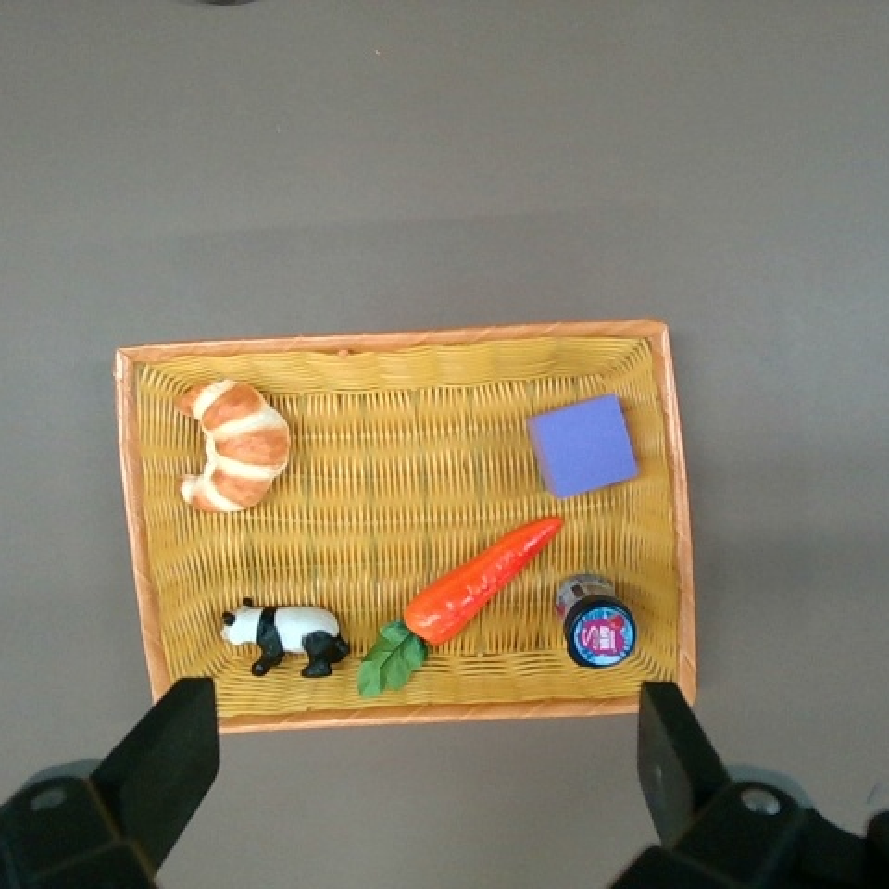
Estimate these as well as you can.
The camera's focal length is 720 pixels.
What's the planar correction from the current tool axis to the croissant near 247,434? left by 0.153 meters, then up by 0.044 meters
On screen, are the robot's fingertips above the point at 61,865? yes
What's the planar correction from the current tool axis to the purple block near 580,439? right by 0.086 meters, then up by 0.041 meters
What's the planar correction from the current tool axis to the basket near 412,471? left by 0.038 meters, then up by 0.011 meters
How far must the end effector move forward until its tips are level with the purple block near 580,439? 0.348 meters
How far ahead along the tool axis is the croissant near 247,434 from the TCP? 0.360 meters
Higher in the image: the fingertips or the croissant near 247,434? the croissant near 247,434
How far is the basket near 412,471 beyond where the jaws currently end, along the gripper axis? 0.409 meters
